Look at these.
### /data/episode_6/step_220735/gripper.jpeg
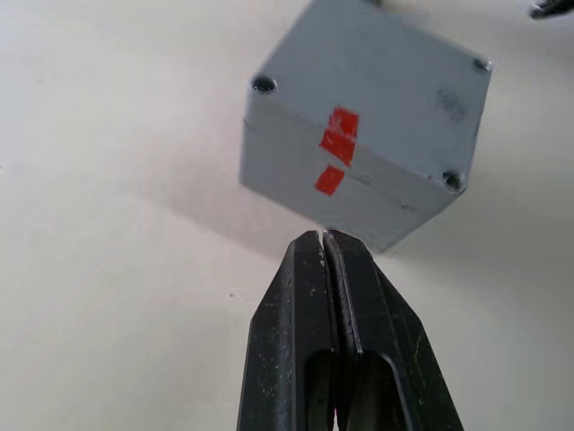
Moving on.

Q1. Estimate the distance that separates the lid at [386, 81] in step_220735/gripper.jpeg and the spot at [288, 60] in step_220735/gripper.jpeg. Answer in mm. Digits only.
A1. 35

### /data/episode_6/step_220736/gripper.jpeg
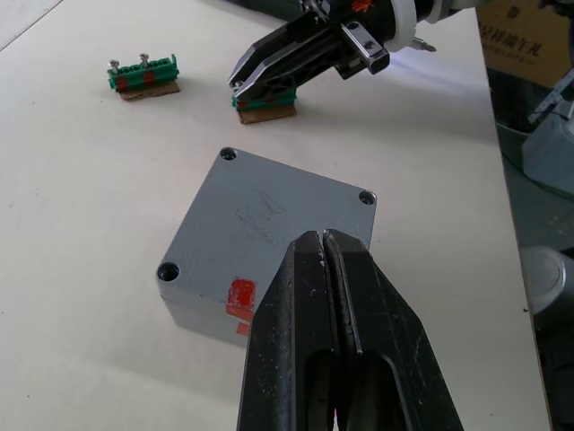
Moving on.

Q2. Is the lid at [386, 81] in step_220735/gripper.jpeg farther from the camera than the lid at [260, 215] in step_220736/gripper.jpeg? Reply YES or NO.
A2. NO

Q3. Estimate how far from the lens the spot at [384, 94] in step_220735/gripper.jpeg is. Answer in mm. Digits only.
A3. 120

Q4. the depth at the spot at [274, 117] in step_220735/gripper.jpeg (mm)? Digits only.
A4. 115

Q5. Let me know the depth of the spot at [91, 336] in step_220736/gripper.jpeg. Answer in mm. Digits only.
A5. 162

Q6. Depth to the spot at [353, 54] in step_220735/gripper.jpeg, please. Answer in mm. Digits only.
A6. 127

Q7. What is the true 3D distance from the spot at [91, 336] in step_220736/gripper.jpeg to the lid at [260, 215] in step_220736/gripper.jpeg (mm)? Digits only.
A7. 98

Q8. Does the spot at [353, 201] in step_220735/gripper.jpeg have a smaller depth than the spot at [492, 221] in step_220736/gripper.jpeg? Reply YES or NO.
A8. YES

